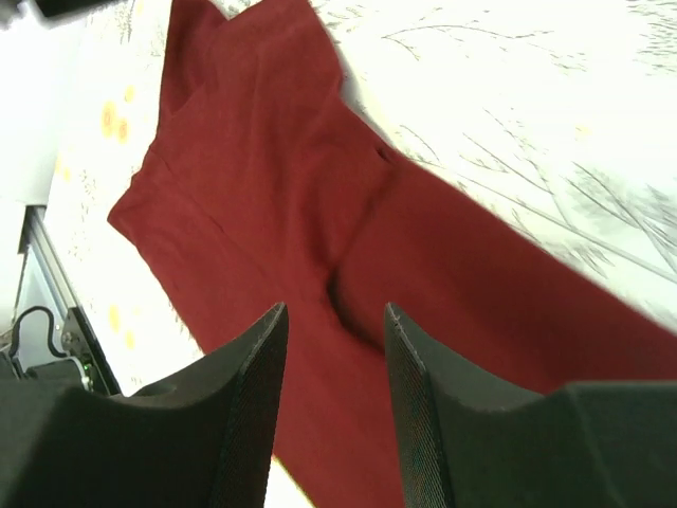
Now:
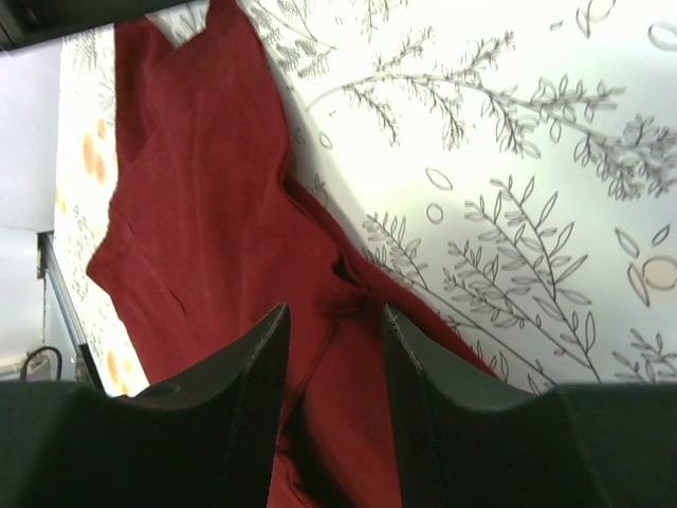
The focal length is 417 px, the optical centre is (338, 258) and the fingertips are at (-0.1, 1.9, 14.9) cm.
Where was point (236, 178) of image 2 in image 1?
[292, 107]
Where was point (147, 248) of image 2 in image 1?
[184, 183]
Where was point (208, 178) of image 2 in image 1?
[263, 109]
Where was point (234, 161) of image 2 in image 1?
[291, 93]
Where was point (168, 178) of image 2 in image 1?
[217, 119]
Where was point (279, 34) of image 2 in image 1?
[331, 4]
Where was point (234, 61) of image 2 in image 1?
[292, 22]
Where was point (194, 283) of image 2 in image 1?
[236, 205]
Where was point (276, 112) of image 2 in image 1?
[327, 58]
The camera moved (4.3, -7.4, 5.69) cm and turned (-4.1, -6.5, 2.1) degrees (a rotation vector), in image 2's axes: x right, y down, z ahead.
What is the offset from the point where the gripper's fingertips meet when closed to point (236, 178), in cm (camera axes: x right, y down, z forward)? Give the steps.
Same point in image 1: (292, 107)
Lens distortion: small
Corrected for the turn = (292, 107) rotated by (4.1, 6.5, -2.1) degrees = (333, 74)
Shift in y = 74 - 178 = -104 px
Pixels from centre = 74 - 258 = -184 px
Depth = (focal length × move down - pixels from centre × move ahead) / shift = (417 × (-7.4) - (-184) × 5.69) / (-104) = (-3085.8 - (-1046.96)) / (-104) = -2038.84 / (-104) = 19.6 cm
Right of the camera = (x - centre x) × depth / focal length = (236 - 338) × 19.6 / 417 = -4.8 cm
Down from the camera = (y - centre y) × depth / focal length = (178 - 258) × 19.6 / 417 = -3.8 cm
Offset = (right, down, depth) - fingertips = (-4.8, -3.8, 19.6) - (-0.1, 1.9, 14.9) = (-4.7, -5.7, 4.7) cm
If I closed now, would that point be between the fingertips? no
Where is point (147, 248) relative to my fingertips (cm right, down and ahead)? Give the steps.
Same point in image 1: (184, 183)
Lens distortion: small
Corrected for the turn = (184, 183) rotated by (4.1, 6.5, -2.1) degrees = (231, 160)
Shift in y = 160 - 248 = -88 px
Pixels from centre = 160 - 258 = -98 px
Depth = (focal length × move down - pixels from centre × move ahead) / shift = (417 × (-7.4) - (-98) × 5.69) / (-88) = (-3085.8 - (-557.62)) / (-88) = -2528.18 / (-88) = 28.7 cm
Right of the camera = (x - centre x) × depth / focal length = (147 - 338) × 28.7 / 417 = -13.1 cm
Down from the camera = (y - centre y) × depth / focal length = (248 - 258) × 28.7 / 417 = -0.7 cm
Offset = (right, down, depth) - fingertips = (-13.1, -0.7, 28.7) - (-0.1, 1.9, 14.9) = (-13.0, -2.6, 13.8) cm
If I closed now, would that point be between the fingertips? no
